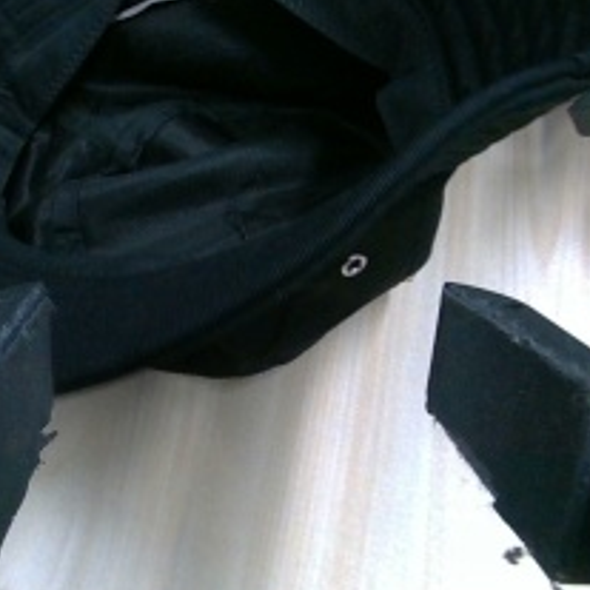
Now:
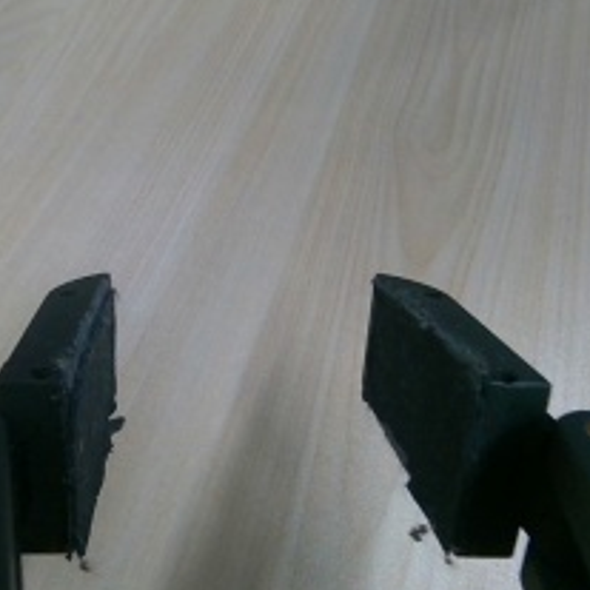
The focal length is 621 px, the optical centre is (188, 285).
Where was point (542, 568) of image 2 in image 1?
on the gripper
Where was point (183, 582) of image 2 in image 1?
out of view
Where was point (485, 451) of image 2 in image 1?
on the gripper
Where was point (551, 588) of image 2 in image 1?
on the gripper
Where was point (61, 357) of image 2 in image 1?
on the gripper
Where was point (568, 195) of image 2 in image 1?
out of view
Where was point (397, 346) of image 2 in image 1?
on the gripper
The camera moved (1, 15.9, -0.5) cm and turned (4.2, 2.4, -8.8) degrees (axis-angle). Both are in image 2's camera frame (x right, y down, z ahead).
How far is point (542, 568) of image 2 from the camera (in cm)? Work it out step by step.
Same point in image 1: it moves with the camera, so can't triangulate
Depth: about 6.9 cm
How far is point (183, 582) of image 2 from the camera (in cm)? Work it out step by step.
Same point in image 1: out of view, so can't triangulate
Depth: about 13.7 cm
